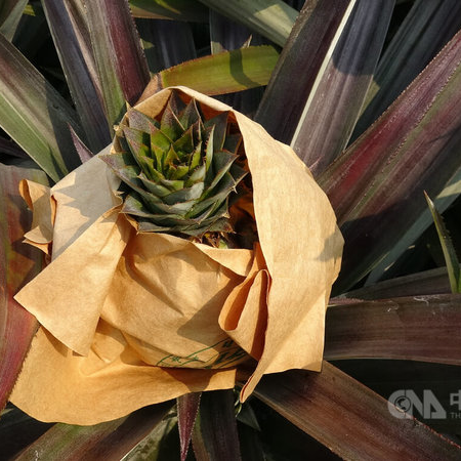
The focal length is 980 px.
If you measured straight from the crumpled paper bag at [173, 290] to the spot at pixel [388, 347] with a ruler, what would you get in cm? about 16.3 centimetres
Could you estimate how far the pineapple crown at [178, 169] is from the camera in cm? about 64.0 centimetres
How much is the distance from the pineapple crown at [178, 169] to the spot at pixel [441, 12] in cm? about 43.6 centimetres
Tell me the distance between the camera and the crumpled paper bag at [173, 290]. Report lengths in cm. about 69.6 centimetres
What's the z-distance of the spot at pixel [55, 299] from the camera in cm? about 69.0 centimetres
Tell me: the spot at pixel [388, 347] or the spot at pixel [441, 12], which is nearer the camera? the spot at pixel [388, 347]
